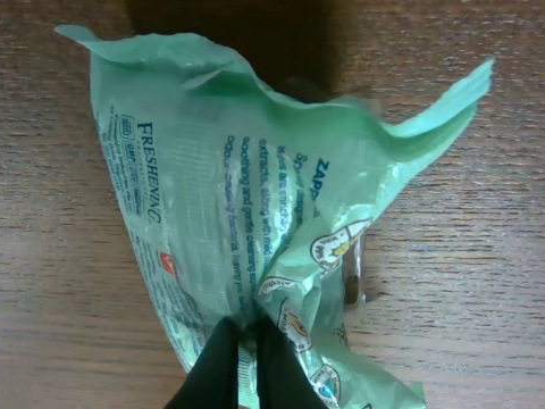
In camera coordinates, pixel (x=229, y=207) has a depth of 72 mm.
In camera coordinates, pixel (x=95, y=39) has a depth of 82 mm.
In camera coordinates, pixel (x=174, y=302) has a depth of 85 mm.
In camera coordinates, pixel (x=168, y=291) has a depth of 84 mm.
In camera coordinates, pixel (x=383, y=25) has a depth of 84 mm.
